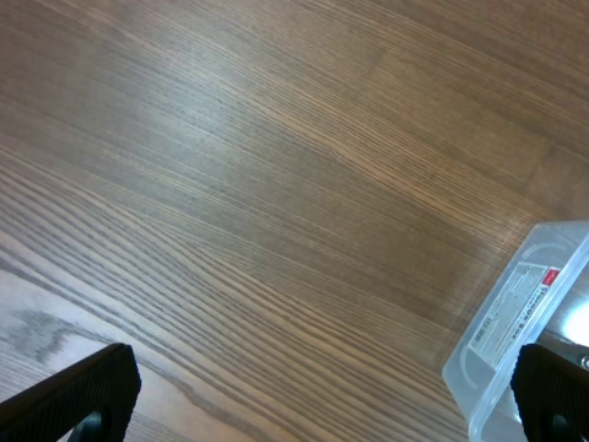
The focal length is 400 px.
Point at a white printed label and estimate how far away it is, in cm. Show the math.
Position in the image: (531, 278)
Edge pixels: (481, 357), (539, 266)
Span in pixels = √((539 - 481)² + (357 - 266)²) = 108 px
Physical span ≈ 7.8 cm
Depth = focal length · physical span / span in pixels = 400 · 7.8 / 108 = 28.9 cm
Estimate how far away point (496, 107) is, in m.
0.340
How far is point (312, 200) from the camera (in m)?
0.338
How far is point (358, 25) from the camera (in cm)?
33.5
